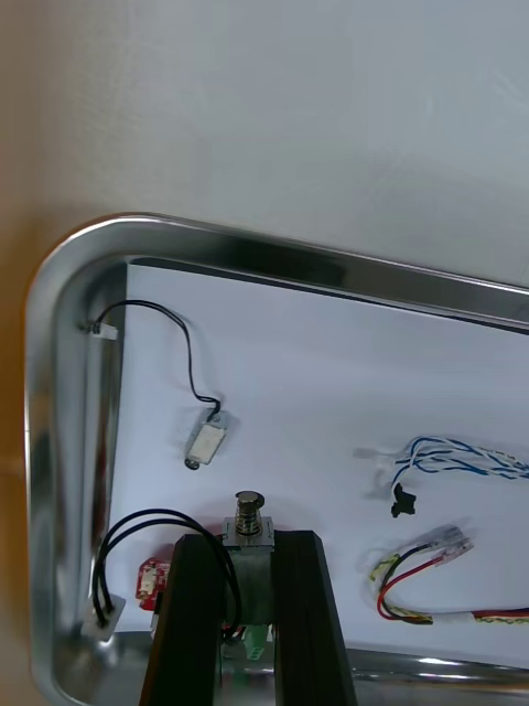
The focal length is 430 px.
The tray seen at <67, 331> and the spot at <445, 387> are 149mm apart.
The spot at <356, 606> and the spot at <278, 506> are 88mm apart.
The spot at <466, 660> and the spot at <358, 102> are 315mm apart.
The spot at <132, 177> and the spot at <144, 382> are 78mm apart.
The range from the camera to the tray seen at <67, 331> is 141mm.
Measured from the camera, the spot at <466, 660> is 263mm away.
